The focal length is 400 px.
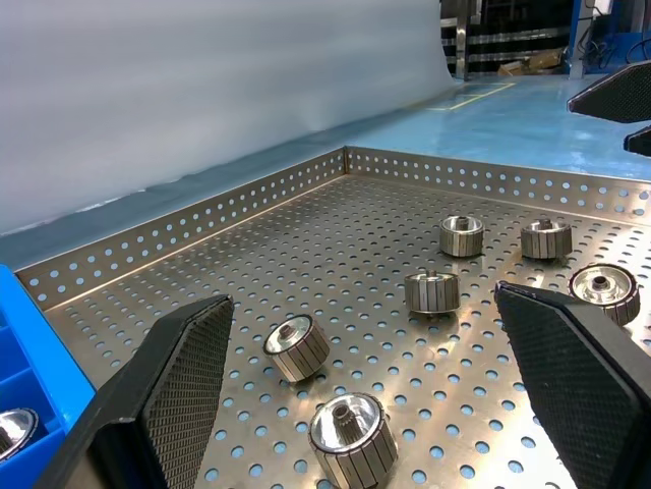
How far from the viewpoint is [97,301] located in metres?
0.349

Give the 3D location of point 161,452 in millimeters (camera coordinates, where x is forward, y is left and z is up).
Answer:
(63, 26, -33)

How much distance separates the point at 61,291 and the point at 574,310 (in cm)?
38.7

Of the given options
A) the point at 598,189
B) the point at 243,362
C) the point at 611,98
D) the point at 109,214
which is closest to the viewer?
the point at 611,98

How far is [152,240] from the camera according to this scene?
0.396 m

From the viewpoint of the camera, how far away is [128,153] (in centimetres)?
56.1

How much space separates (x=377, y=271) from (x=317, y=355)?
0.120 m

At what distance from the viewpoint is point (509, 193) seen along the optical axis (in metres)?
0.434

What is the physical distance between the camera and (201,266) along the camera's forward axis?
15.16 inches

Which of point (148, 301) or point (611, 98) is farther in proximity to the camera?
point (148, 301)

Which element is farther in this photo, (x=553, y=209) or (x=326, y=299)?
(x=553, y=209)

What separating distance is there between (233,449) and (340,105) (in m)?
0.746

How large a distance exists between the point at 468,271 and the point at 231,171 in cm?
39.7

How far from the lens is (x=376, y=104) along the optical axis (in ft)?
3.002

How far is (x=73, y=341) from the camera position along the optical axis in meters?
0.298

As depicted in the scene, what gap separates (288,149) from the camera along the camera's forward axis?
0.679 m

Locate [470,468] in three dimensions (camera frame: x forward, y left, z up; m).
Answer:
(0.181, -0.066, -0.100)

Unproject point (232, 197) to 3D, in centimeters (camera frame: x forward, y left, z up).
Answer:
(45.4, 10.6, 5.7)

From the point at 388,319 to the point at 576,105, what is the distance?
170mm

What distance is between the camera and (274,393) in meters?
0.235

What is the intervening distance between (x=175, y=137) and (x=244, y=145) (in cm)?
12.1

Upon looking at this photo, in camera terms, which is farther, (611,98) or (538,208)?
(538,208)

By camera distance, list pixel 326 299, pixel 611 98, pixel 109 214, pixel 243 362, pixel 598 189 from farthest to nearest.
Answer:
pixel 109 214, pixel 598 189, pixel 326 299, pixel 243 362, pixel 611 98
